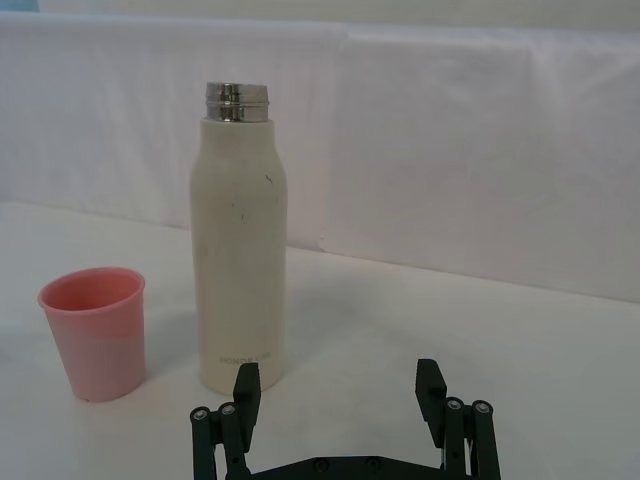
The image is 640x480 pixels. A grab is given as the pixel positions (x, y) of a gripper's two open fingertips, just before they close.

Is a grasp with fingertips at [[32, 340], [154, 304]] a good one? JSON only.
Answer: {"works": true}

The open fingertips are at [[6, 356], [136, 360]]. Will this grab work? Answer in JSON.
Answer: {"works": false, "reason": "slips"}

